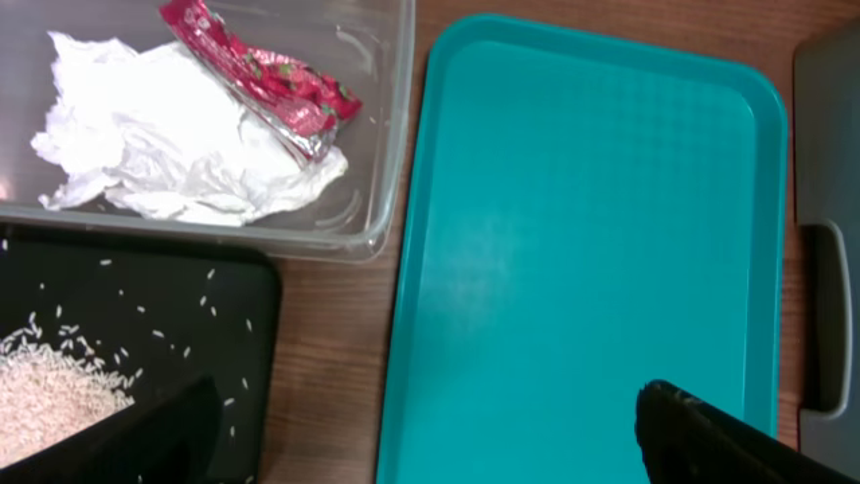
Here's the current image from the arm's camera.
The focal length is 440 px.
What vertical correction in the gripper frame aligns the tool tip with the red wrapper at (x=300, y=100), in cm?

up 3.1

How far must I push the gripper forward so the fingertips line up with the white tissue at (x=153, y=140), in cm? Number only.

20.7

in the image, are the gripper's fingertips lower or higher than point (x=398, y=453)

Higher

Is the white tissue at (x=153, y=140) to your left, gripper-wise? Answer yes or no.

Yes

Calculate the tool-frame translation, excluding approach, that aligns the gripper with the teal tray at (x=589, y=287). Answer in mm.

right 124 / down 108

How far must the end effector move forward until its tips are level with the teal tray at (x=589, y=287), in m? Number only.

0.220

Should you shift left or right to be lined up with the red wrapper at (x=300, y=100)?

left

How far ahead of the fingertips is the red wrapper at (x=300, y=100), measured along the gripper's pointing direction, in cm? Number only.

22.7

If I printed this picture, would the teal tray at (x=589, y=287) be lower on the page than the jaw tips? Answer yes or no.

No

